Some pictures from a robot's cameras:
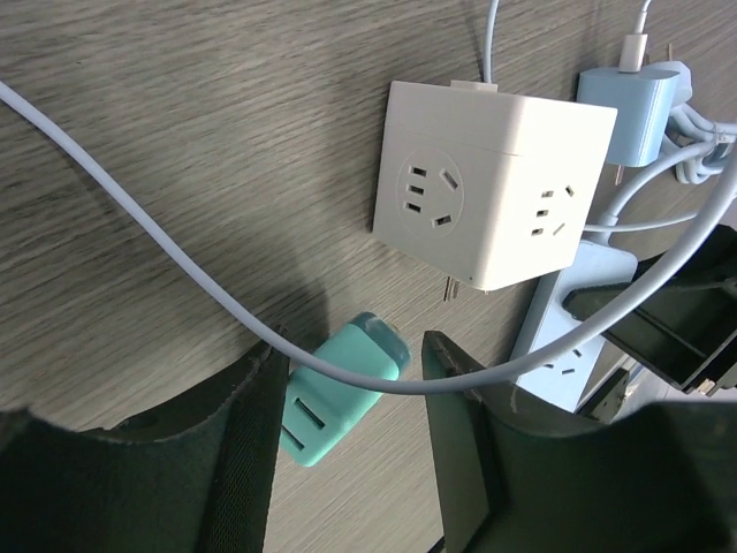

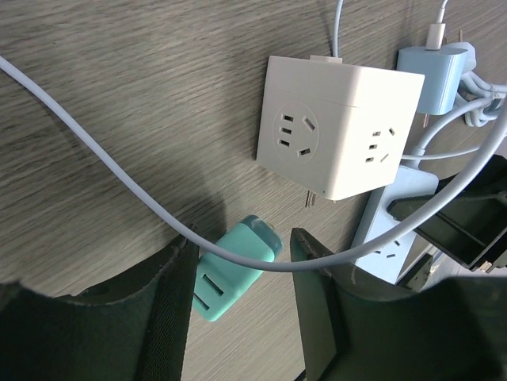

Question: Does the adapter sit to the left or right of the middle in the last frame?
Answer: Right

